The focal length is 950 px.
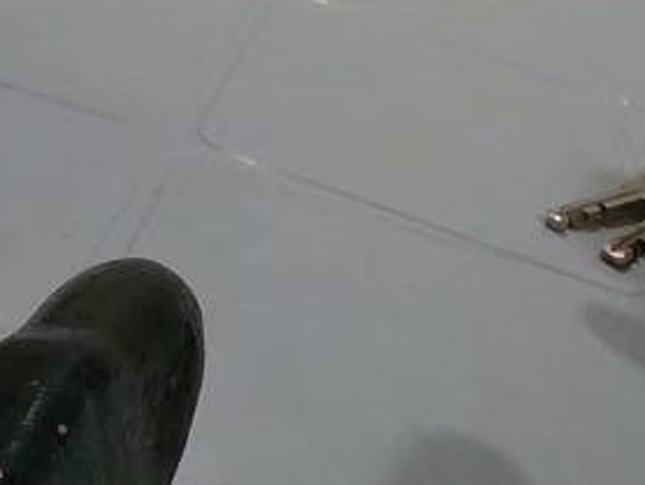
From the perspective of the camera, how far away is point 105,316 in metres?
0.085

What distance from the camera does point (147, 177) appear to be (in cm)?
18.2

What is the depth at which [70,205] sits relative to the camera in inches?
6.71

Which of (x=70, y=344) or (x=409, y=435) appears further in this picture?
(x=409, y=435)

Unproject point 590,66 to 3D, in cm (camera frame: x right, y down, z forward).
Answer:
(8.1, -5.3, 27.6)

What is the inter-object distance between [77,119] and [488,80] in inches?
4.30

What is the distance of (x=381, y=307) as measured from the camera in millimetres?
163

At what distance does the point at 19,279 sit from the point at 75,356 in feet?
0.268

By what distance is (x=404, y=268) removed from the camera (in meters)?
0.175

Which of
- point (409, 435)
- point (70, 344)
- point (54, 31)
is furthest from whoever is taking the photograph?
point (54, 31)

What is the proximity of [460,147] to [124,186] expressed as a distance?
7.9 centimetres

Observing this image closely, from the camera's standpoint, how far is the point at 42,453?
0.218 feet

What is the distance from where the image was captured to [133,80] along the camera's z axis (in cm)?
21.3

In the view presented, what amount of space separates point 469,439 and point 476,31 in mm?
167

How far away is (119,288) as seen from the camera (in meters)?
0.091

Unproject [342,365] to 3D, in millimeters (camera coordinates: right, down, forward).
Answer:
(4, 19, 150)

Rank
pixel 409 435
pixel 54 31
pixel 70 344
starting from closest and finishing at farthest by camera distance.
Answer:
pixel 70 344 → pixel 409 435 → pixel 54 31

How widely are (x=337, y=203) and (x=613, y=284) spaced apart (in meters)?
0.057

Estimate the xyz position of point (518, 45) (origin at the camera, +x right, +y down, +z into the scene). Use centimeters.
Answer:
(5.9, -5.9, 27.6)

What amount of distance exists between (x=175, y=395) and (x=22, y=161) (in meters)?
0.097

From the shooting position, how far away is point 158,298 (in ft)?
0.305

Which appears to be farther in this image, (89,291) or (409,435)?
(409,435)
